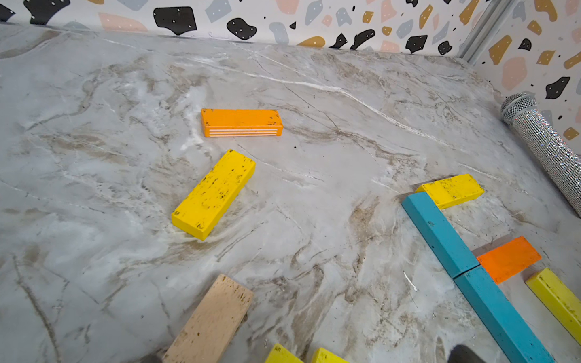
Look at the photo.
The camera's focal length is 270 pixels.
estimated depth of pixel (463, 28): 25.6 in
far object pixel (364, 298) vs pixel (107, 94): pixel (107, 94)
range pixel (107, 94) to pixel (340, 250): 11.2 in
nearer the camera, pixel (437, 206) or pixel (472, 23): pixel (437, 206)
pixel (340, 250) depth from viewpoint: 9.7 in
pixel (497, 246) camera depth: 11.8 in
